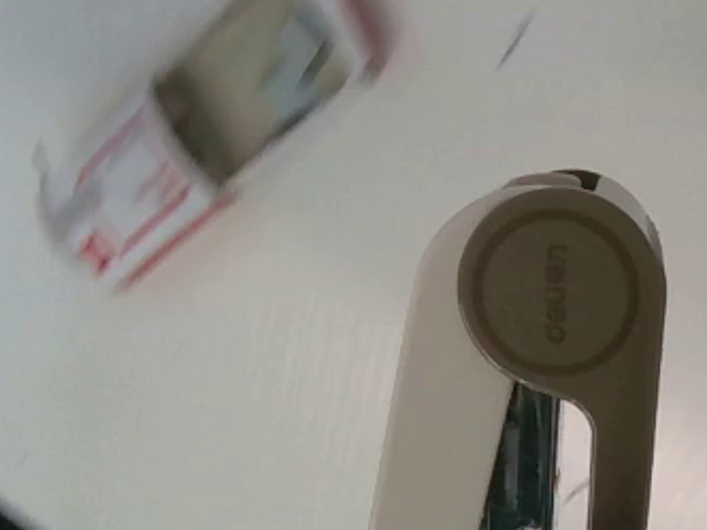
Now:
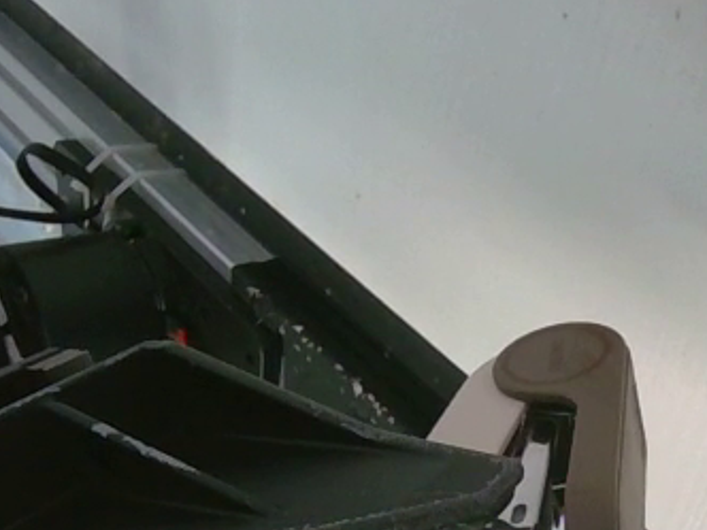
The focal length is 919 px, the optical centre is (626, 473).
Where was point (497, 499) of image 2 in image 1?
moved
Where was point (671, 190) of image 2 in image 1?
[273, 482]
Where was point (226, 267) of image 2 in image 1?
out of view
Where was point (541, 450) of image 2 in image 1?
moved
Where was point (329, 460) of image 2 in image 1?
moved
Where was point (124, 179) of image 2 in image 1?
out of view
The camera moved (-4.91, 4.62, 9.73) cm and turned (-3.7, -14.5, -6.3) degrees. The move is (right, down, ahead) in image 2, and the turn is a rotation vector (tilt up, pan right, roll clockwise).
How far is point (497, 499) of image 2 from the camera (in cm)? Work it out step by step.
Match in image 1: it moved, so can't triangulate
Estimated depth ≈ 14.0 cm
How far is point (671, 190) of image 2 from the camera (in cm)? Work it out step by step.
Match in image 1: (273, 482)
Lens distortion: small
Corrected for the turn = (273, 482) rotated by (3.7, 14.5, 6.3) degrees = (524, 399)
Disparity in y = 399 - 190 = 209 px
Pixels from centre = 399 - 473 = -74 px
Depth = (focal length * move down - pixels from centre * move ahead) / disparity = (919 * 4.62 - (-74) * 9.73) / 209 = (4245.78 - (-720.02)) / 209 = 4965.8 / 209 = 23.8 cm
